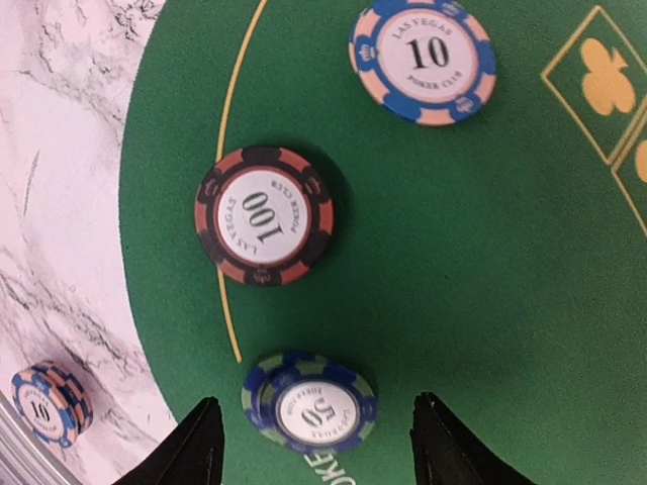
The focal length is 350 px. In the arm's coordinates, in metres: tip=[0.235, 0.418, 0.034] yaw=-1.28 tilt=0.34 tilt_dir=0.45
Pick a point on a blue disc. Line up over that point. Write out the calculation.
Blue disc: at (426, 60)
Where the gripper would land: (321, 394)
Gap right in the picture: about 0.029 m
Gap up in the picture: about 0.100 m
Picture right, in the arm's axes = (cos(yaw), sin(yaw)) = (cos(-1.28), sin(-1.28)) = (0.287, -0.958)
Picture up, in the arm's axes = (-sin(yaw), cos(yaw)) = (0.958, 0.287)
Move = gap right * picture right + gap up * picture up = 0.029 * (0.287, -0.958) + 0.100 * (0.958, 0.287) = (0.104, 0.001) m
New position = tip + move = (0.235, 0.418) + (0.104, 0.001) = (0.339, 0.419) m
Distance to move = sqrt(0.104^2 + 0.001^2) = 0.104 m
Already lined up (within 0.02 m)? 0.104 >= 0.02, so no
